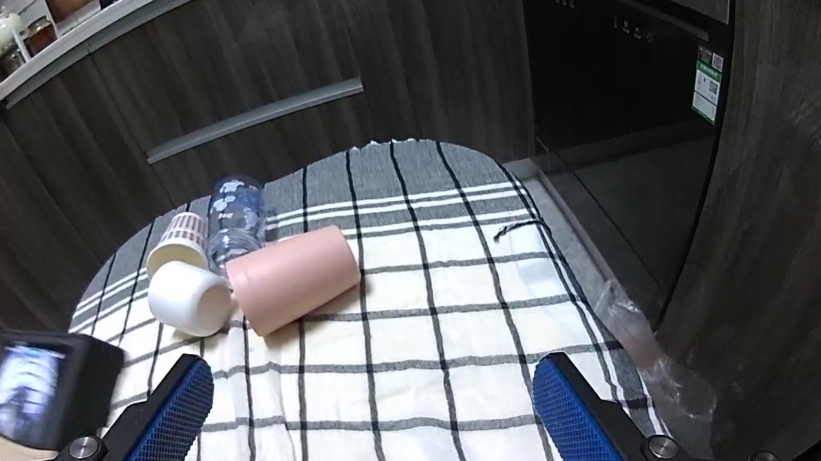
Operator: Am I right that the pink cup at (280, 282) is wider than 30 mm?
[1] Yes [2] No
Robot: 1
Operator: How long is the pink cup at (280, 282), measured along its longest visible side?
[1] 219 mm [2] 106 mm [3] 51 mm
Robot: 2
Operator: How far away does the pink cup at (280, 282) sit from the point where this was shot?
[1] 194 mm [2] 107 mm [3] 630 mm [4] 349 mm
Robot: 4
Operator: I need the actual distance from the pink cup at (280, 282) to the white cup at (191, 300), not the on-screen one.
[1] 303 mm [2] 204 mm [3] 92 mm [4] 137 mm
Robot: 3
